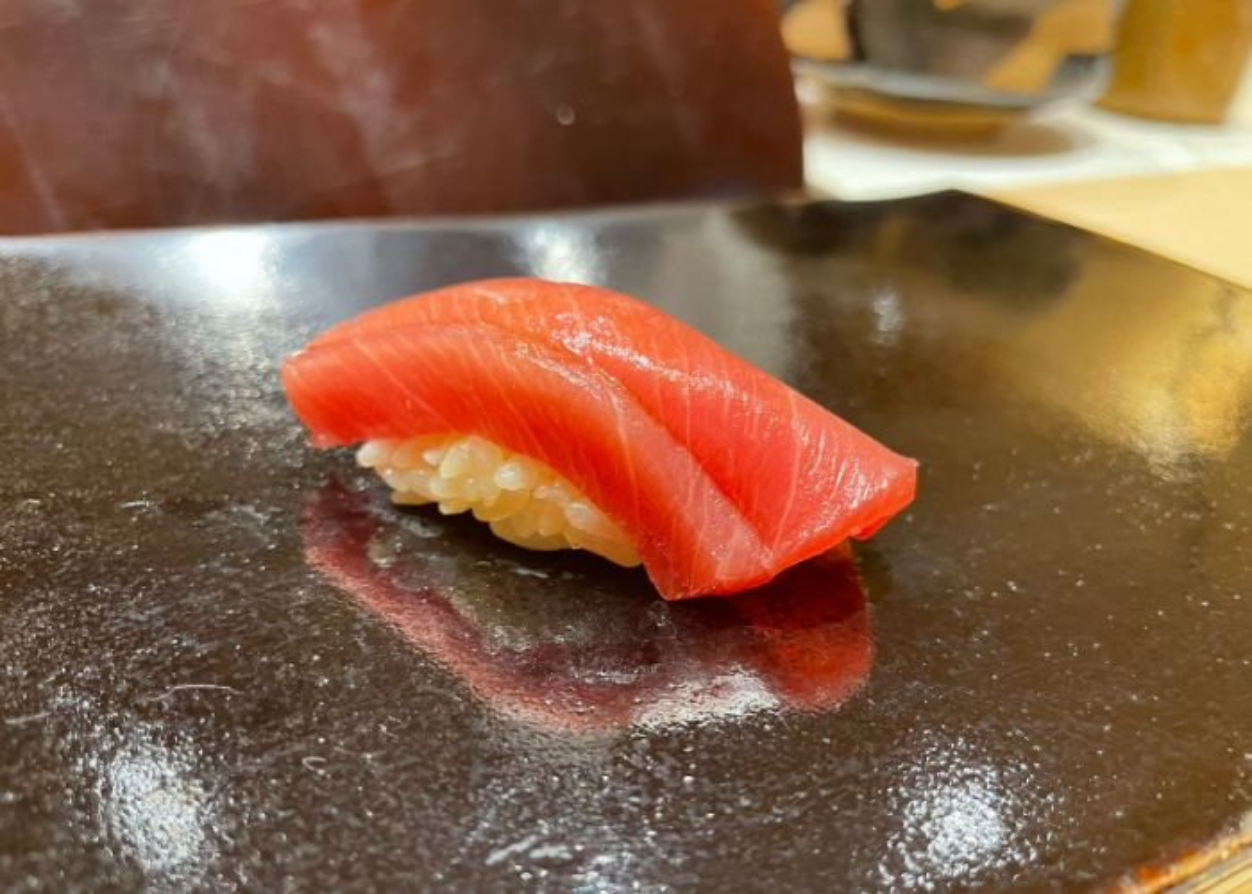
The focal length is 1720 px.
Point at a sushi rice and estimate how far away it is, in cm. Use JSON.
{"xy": [496, 494], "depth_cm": 18.6}
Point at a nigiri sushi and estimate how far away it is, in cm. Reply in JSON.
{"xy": [592, 430], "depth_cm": 17.9}
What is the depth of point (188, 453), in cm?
20.0
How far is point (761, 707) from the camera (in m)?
0.164
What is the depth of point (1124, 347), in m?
0.243
